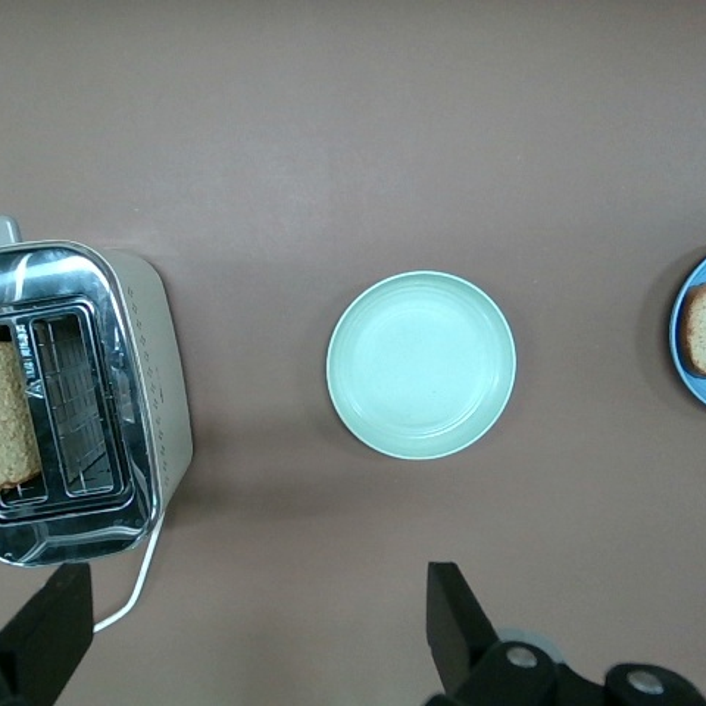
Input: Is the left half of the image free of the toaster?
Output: no
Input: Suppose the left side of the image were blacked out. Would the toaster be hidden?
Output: yes
